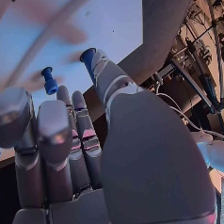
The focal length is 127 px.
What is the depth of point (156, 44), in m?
0.30
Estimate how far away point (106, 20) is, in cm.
12.3
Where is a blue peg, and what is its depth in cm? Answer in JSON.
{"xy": [49, 79], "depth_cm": 11.7}
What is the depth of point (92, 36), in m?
0.13
